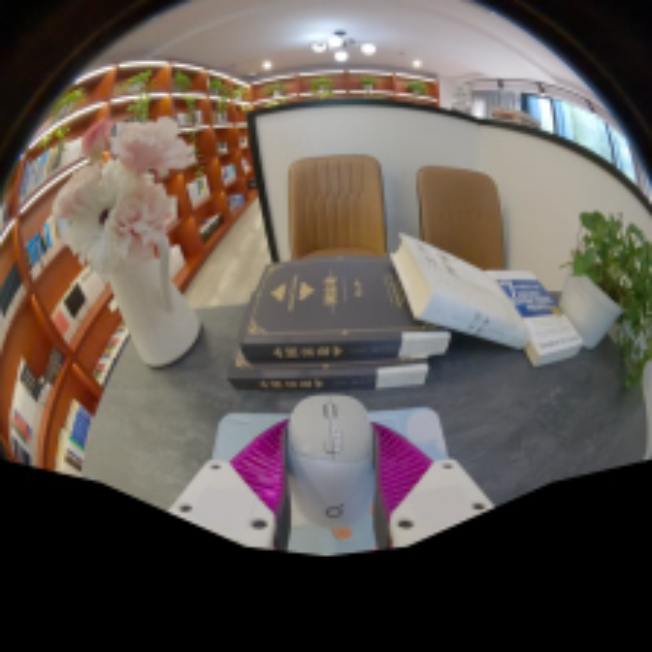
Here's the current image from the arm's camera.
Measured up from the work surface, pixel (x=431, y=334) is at 2.4 inches.
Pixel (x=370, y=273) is 2.7 inches above the work surface.
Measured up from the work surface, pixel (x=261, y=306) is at 2.7 inches.
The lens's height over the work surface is 10.4 inches.
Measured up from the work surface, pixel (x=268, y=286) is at 2.7 inches.
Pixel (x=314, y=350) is 2.1 inches above the work surface.
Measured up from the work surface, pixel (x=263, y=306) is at 2.7 inches.
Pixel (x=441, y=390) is 0.0 inches above the work surface.
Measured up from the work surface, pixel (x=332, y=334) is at 2.5 inches.
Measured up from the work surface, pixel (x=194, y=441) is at 0.0 inches.
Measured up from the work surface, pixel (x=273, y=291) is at 2.7 inches.
